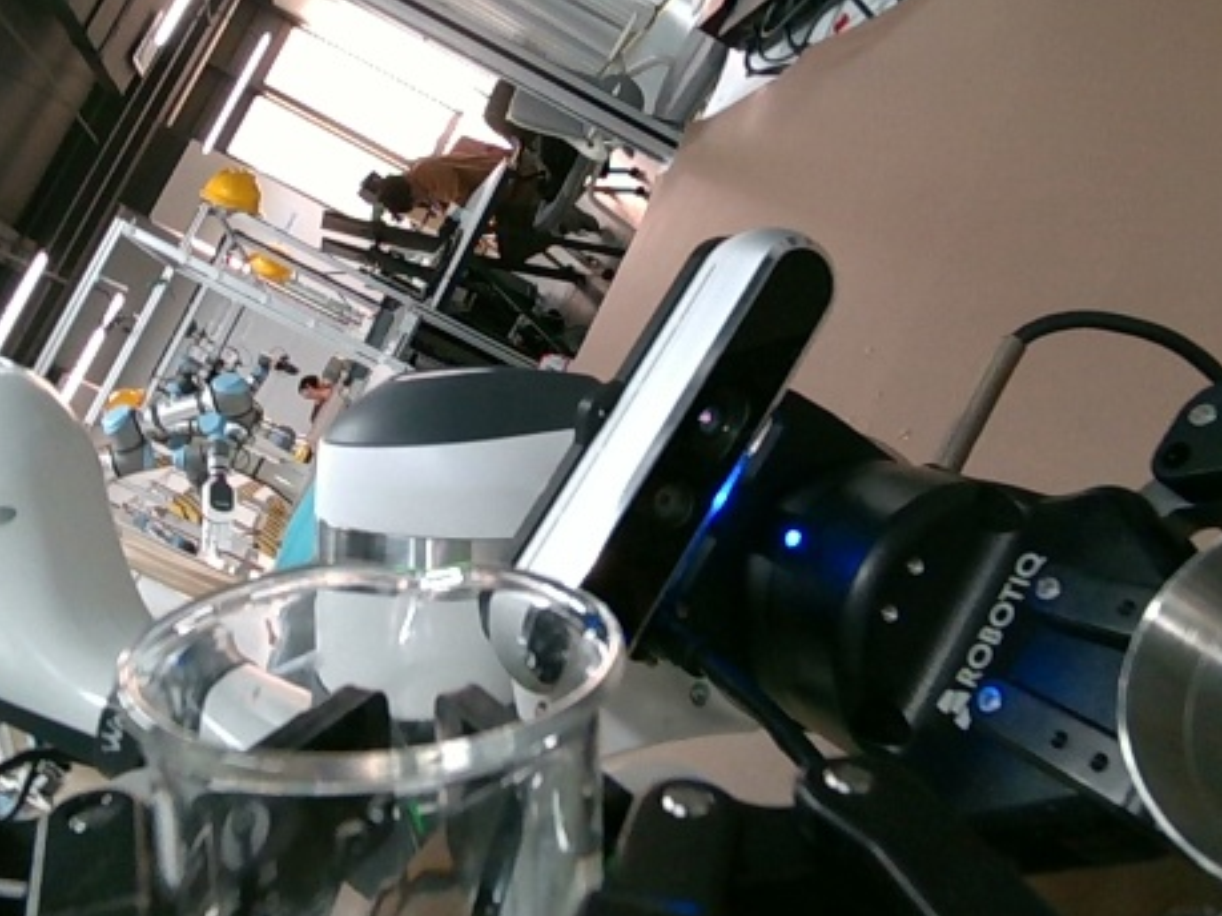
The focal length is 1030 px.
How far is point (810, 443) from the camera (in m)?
0.221
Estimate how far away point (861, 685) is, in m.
0.192
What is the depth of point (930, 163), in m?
0.703
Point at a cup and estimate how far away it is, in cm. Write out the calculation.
Pixel: (403, 765)
Endpoints: (147, 764), (597, 764)
Apparent size = 597 - 147 = 450 px
True size ≈ 4.7 cm
Distance from the camera = focal length · true size / apparent size = 1030 · 4.7 / 450 = 10.8 cm
